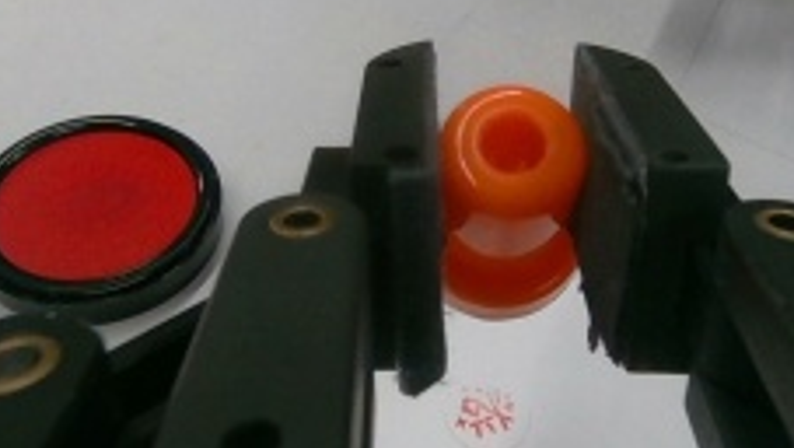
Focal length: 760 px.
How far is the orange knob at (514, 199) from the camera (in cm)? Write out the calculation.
Actual size: about 3.0 cm
Endpoints: (514, 89), (514, 313)
Size in pixels = 313 - 89 = 224 px
Distance = focal length * actual size / size in pixels = 760 * 3.0 / 224 = 10.2 cm
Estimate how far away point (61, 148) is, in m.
0.226
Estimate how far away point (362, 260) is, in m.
0.068
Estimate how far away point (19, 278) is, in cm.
19.5
